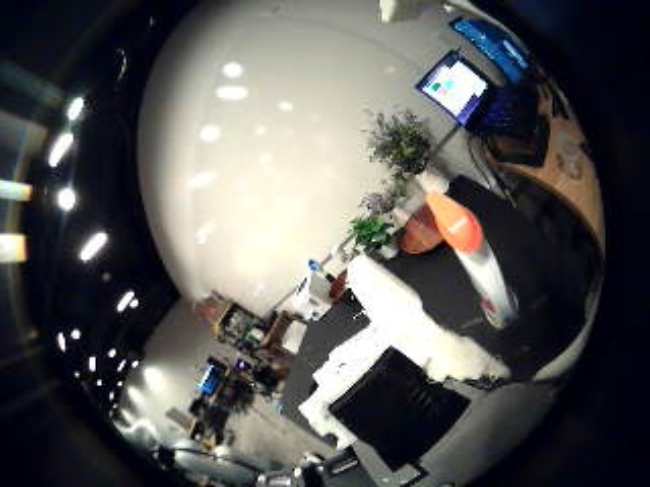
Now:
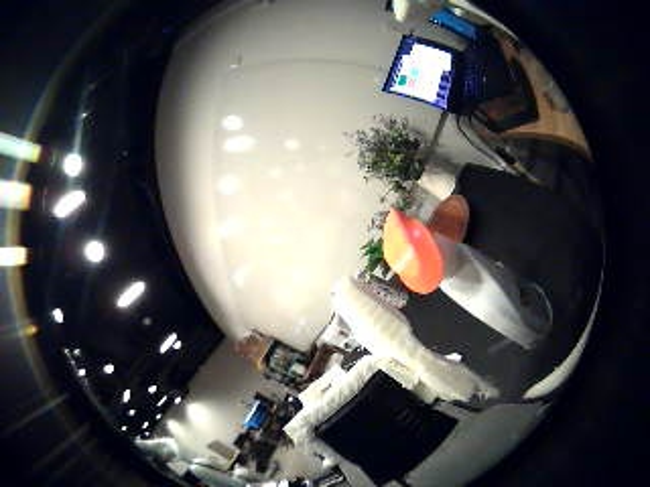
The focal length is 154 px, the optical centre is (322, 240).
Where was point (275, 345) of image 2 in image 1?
[233, 309]
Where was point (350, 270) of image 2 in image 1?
[326, 243]
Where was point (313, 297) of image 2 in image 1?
[284, 264]
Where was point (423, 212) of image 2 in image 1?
[410, 203]
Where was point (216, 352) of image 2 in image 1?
[170, 312]
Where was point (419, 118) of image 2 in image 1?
[434, 122]
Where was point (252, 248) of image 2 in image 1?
[228, 204]
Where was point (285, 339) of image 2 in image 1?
[244, 304]
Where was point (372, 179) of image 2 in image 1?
[375, 161]
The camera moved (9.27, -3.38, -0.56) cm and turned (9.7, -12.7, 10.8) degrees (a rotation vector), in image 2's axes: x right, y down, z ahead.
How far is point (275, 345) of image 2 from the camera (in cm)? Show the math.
In image 1: (233, 309)
Lens distortion: too large to triangulate
Depth ≈ 212.8 cm
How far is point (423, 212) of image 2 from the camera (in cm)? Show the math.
In image 1: (410, 203)
Lens distortion: too large to triangulate
Depth ≈ 62.9 cm
